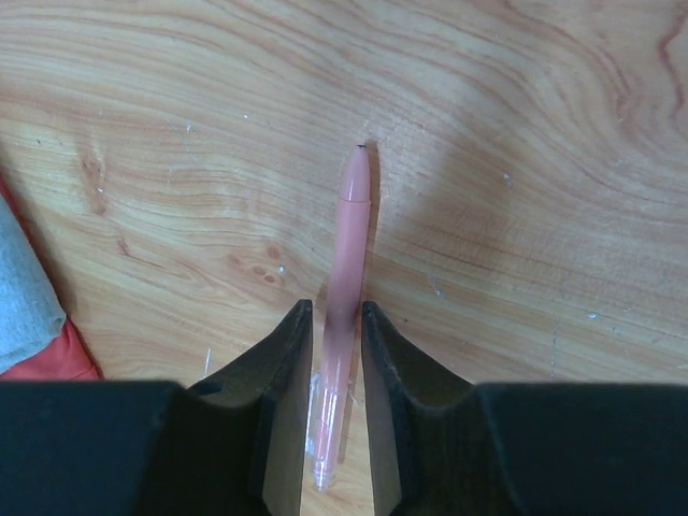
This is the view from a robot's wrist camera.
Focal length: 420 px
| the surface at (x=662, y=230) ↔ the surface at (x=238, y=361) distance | 11.4 centimeters |
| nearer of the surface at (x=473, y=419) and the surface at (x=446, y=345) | The surface at (x=473, y=419) |
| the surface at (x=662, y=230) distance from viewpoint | 11.1 centimeters |
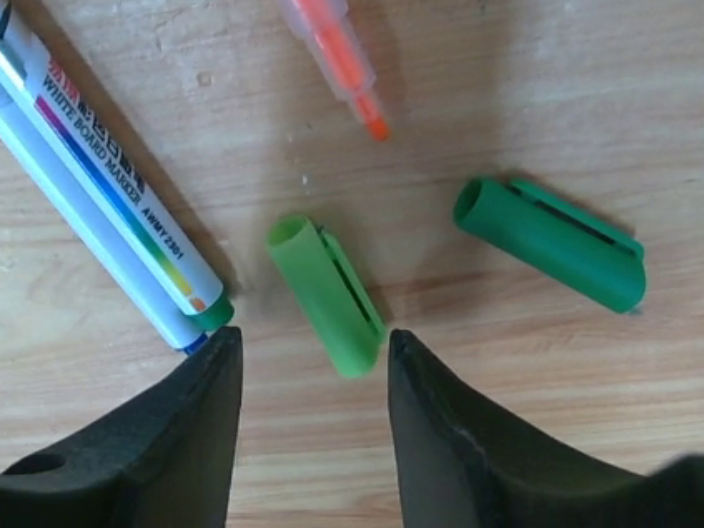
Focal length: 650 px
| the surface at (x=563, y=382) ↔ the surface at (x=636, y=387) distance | 1.8 centimeters |
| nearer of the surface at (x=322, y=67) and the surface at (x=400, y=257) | The surface at (x=322, y=67) |
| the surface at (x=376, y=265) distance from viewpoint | 14.6 centimeters |
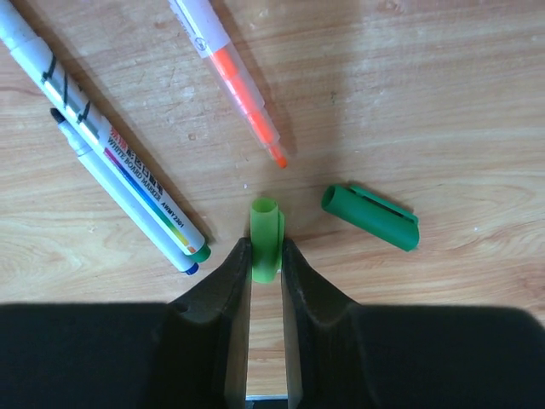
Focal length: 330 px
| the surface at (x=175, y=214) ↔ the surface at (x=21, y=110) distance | 6.6 centimeters |
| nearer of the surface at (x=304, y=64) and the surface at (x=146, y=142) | The surface at (x=304, y=64) |
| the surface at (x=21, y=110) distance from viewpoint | 11.8 centimeters |
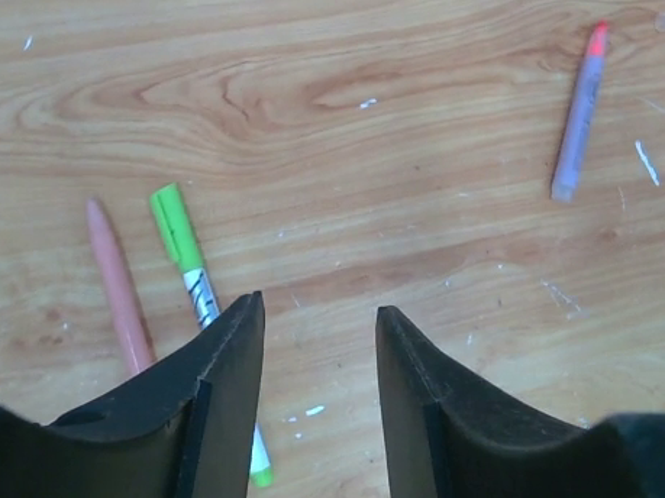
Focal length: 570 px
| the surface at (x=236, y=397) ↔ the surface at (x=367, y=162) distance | 19.1 centimeters |
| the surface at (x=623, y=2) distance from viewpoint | 31.8 centimeters |
